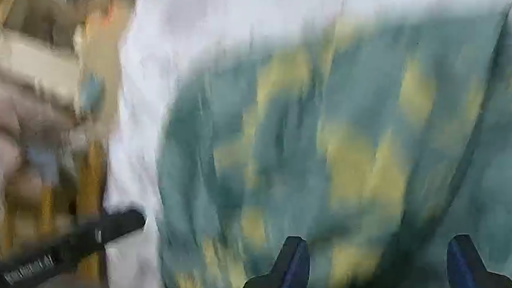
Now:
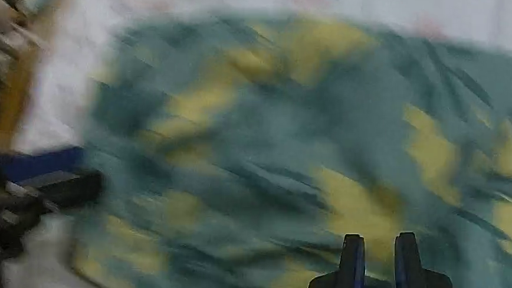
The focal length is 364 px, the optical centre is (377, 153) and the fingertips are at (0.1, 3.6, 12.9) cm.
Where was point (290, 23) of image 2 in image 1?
[317, 40]
